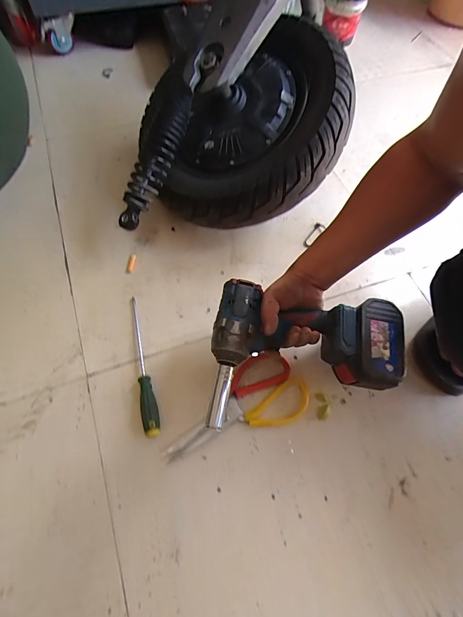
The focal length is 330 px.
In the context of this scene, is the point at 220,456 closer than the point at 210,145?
Yes

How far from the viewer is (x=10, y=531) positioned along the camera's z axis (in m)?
0.415

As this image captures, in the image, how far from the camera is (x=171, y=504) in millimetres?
438

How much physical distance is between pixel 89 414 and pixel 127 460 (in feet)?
0.291

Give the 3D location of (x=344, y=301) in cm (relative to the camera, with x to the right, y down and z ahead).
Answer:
(20.4, -1.2, 59.7)

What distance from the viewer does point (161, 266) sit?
1.976ft

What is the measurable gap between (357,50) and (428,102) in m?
0.308

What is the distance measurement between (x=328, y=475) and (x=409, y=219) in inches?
14.13

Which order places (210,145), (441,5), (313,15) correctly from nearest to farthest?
1. (210,145)
2. (313,15)
3. (441,5)

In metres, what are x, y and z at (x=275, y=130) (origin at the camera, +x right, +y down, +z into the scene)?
(0.072, -0.291, 0.540)

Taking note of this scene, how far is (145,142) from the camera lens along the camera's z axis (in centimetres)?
53.4

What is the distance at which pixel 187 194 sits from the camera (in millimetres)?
570

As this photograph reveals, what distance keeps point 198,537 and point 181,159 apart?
0.569 meters

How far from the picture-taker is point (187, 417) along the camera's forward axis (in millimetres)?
494

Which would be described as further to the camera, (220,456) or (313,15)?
(313,15)

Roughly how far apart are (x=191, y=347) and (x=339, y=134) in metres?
0.408

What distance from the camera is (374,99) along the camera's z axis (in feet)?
2.961

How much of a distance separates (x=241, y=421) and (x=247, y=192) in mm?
355

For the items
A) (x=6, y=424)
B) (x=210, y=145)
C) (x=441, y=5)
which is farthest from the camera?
(x=441, y=5)

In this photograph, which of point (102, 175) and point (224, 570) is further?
point (102, 175)

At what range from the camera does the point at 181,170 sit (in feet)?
1.856

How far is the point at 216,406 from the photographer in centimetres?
42.2

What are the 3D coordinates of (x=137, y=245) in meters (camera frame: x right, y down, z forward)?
(-0.180, -0.121, 0.632)
